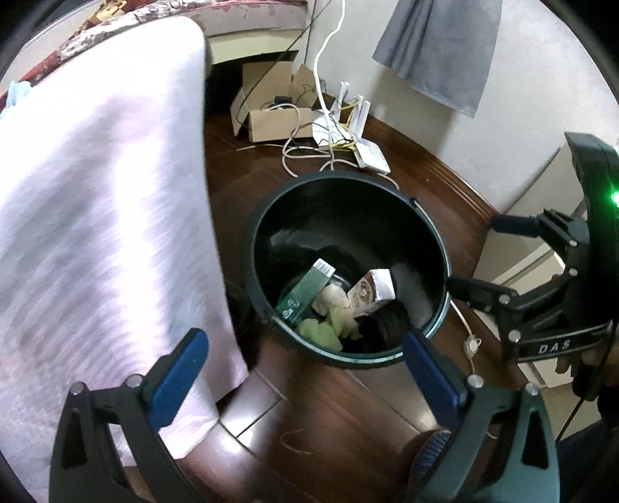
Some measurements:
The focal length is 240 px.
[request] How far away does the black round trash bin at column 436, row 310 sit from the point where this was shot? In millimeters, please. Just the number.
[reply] 221
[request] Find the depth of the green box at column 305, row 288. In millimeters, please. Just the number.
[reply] 419
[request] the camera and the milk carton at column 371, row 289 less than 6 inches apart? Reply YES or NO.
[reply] NO
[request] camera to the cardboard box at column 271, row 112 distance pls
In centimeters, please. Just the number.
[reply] 59.7
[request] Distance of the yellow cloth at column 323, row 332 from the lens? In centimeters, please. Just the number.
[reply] 38.8
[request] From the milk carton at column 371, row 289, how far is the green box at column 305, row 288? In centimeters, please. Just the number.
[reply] 11.8
